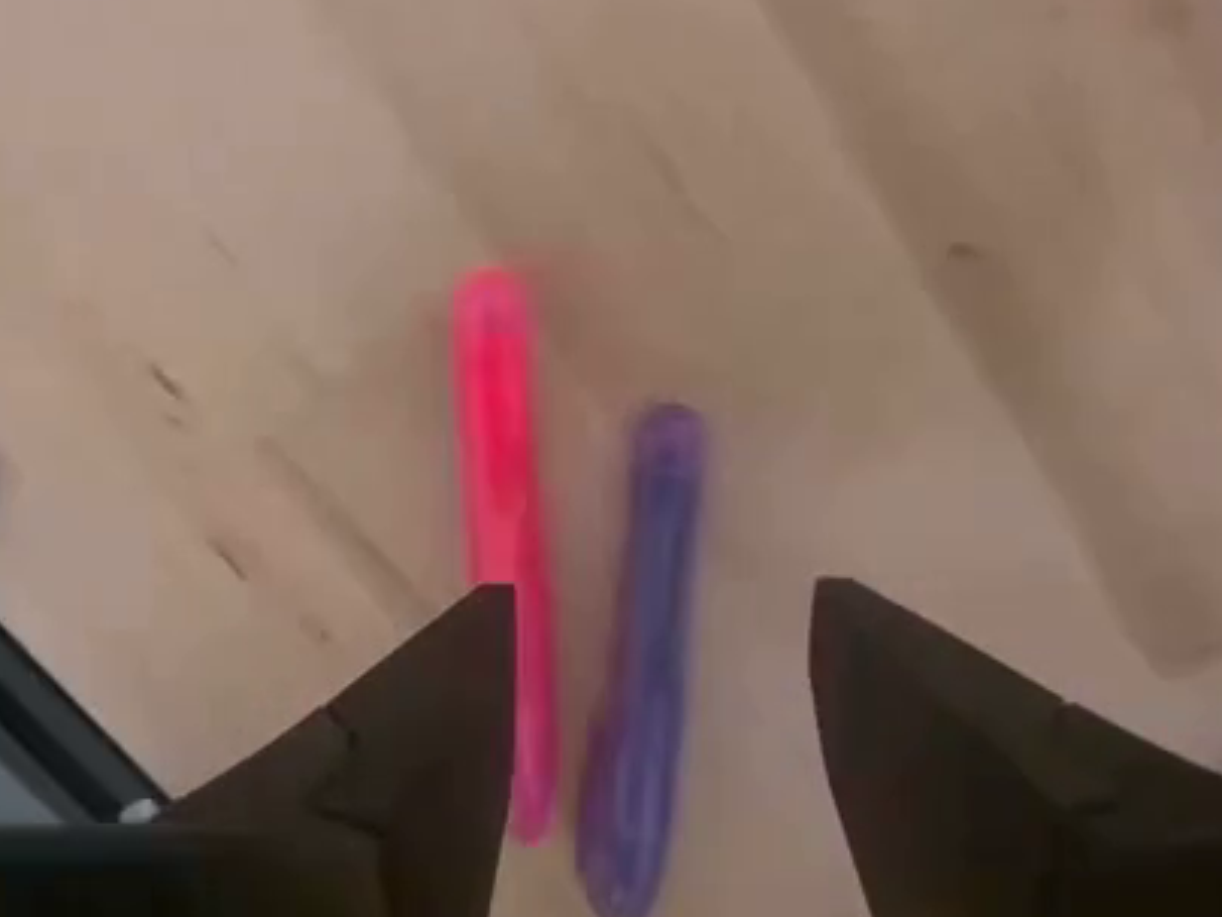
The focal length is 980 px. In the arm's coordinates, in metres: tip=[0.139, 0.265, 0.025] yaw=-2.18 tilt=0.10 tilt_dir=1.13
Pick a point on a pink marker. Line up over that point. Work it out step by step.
Pink marker: pixel (500, 522)
Spot straight below the gripper: (677, 496)
Offset right in the image ≈ -0.026 m
Offset up in the image ≈ -0.003 m
Image right, in the arm's axes = (cos(yaw), sin(yaw)) = (cos(-2.18), sin(-2.18)) = (-0.572, -0.820)
Image up, in the arm's axes = (-sin(yaw), cos(yaw)) = (0.820, -0.572)
Move = offset right × image right + offset up × image up = -0.026 × (-0.572, -0.820) + (-0.003) × (0.820, -0.572) = (0.012, 0.023) m
Goal = tip + move = (0.139, 0.265) + (0.012, 0.023) = (0.151, 0.288) m
Length of the move = √(0.012² + 0.023²) = 0.026 m
Lined up before moving (within 0.02 m)? 0.026 ≥ 0.02, so no
